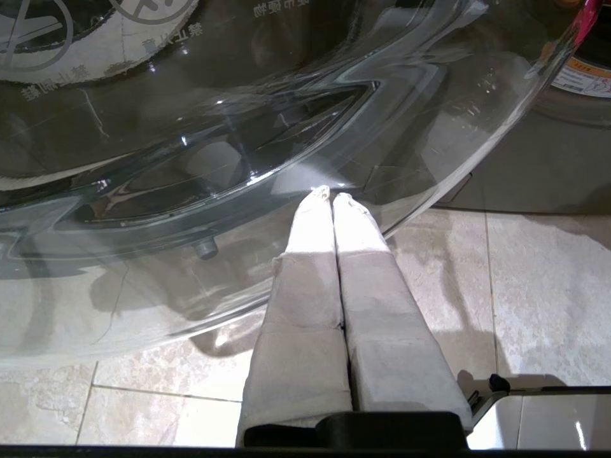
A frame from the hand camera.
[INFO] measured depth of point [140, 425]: 0.640 m
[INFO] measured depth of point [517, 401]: 0.444 m
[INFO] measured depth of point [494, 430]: 0.432 m
